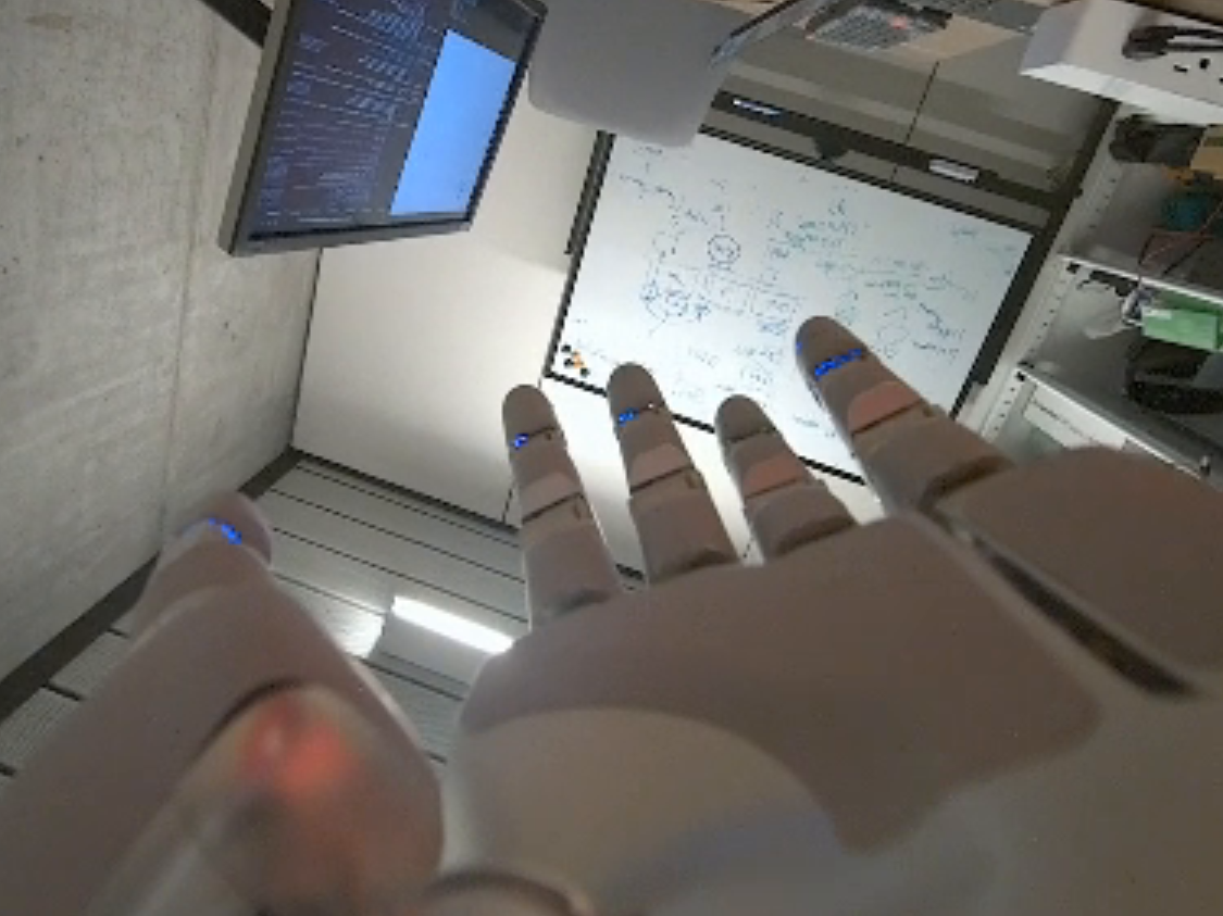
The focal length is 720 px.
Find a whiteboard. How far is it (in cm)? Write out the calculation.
Position in the image: (741, 239)
Edge pixels: (584, 243), (973, 363)
Span in pixels = √((973 - 584)² + (363 - 243)²) = 407 px
True span ≈ 114.9 cm
Distance = focal length · true span / span in pixels = 720 · 114.9 / 407 = 203.3 cm
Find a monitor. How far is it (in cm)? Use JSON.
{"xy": [402, 27], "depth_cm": 86.2}
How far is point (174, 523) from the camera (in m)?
2.16
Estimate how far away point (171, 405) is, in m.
1.96
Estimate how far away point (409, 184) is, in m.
1.05
